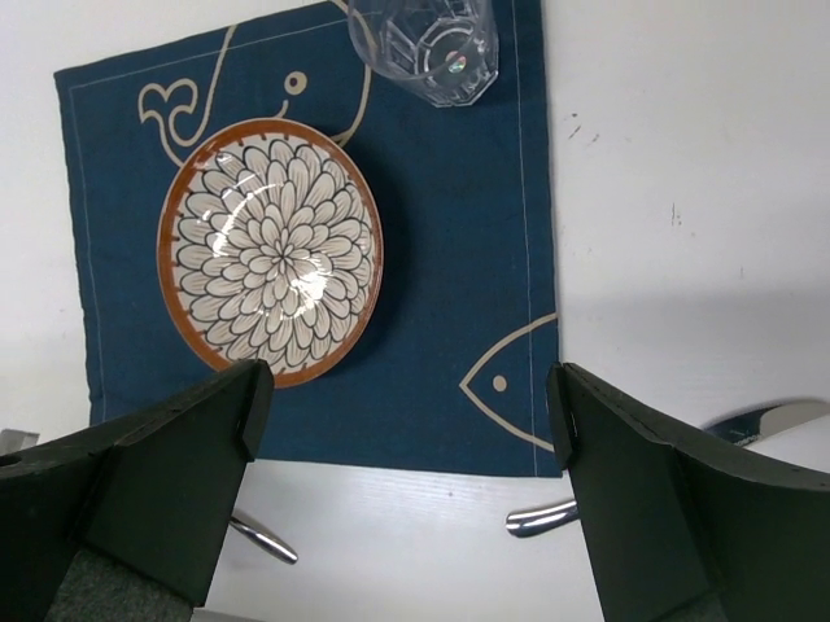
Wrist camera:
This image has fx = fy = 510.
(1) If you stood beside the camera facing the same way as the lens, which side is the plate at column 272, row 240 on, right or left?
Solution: Left
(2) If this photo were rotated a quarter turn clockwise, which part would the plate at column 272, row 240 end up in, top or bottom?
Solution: Top
